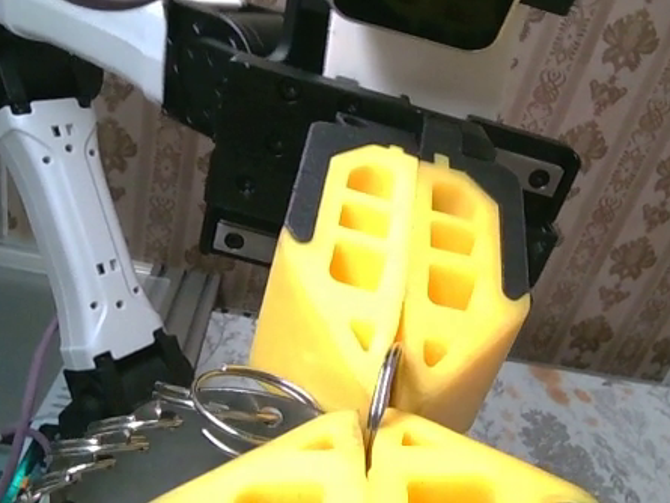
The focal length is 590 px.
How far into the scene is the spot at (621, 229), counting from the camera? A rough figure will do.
78 centimetres.
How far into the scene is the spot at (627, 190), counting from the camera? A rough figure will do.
75 centimetres.
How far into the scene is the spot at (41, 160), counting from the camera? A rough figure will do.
41 centimetres.
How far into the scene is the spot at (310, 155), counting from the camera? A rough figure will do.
13 centimetres.
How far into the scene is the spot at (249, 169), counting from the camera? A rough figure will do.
16 centimetres.
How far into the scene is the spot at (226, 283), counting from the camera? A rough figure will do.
82 centimetres.
